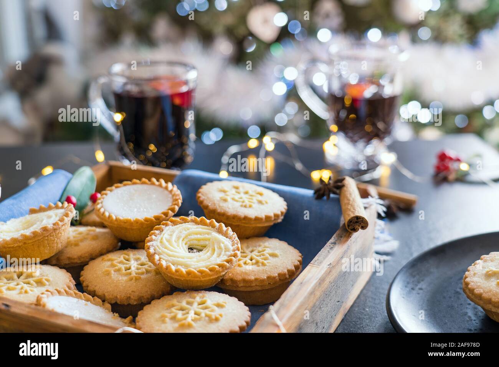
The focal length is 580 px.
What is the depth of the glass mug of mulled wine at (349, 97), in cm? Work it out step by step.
Endpoints: (348, 40), (348, 170)
Actual span ≈ 13.1 cm
Span in the image = 170 − 40 = 130 px
Distance from the camera = focal length × actual span ÷ span in the image = 580 × 13.1 ÷ 130 = 58.4 cm
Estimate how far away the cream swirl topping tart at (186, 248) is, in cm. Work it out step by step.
Endpoints: (144, 249), (240, 249)
Actual span ≈ 6.1 cm
Span in the image = 240 − 144 = 96 px
Distance from the camera = focal length × actual span ÷ span in the image = 580 × 6.1 ÷ 96 = 36.9 cm
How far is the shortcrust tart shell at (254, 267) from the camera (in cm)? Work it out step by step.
Endpoints: (280, 240), (246, 305)
Actual span ≈ 4.8 cm
Span in the image = √((280 − 246)² + (305 − 240)²) = 73 px
Distance from the camera = focal length × actual span ÷ span in the image = 580 × 4.8 ÷ 73 = 38.1 cm
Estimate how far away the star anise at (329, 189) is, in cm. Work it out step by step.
Endpoints: (314, 189), (341, 189)
Actual span ≈ 2.0 cm
Span in the image = 341 − 314 = 27 px
Distance from the camera = focal length × actual span ÷ span in the image = 580 × 2.0 ÷ 27 = 43.0 cm
